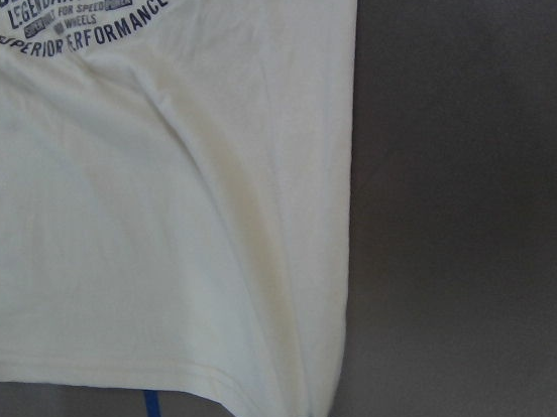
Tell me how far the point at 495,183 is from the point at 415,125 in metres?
0.048

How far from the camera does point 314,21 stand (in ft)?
0.790

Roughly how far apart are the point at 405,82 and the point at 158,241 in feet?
0.553

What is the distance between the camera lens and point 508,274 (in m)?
0.228

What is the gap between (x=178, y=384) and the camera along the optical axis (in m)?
0.290

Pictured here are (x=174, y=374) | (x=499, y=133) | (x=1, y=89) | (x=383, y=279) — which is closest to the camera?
(x=499, y=133)

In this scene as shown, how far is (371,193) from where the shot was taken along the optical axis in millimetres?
244

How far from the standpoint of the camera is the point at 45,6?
29.4cm

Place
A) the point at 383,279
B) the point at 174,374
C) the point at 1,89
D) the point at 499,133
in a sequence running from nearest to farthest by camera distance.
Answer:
the point at 499,133
the point at 383,279
the point at 174,374
the point at 1,89

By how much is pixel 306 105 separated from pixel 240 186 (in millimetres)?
56

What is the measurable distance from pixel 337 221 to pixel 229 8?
13.4 cm

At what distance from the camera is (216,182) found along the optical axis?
0.839 feet

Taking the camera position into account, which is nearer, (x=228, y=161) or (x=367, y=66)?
(x=367, y=66)

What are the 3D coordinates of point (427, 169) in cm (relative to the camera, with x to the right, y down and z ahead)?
(7.5, -2.0, 23.5)

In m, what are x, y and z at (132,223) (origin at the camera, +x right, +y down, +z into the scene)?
(-0.091, 0.009, 0.290)

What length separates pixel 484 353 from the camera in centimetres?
23.6

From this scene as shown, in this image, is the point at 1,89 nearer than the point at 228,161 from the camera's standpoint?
No

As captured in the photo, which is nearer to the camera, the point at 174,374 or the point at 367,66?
the point at 367,66

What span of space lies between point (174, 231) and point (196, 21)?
0.123 m

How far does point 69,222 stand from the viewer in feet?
1.007

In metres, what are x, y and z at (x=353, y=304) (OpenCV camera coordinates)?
(0.041, 0.052, 0.254)

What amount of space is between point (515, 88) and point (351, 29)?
0.272ft

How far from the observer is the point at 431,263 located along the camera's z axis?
239mm
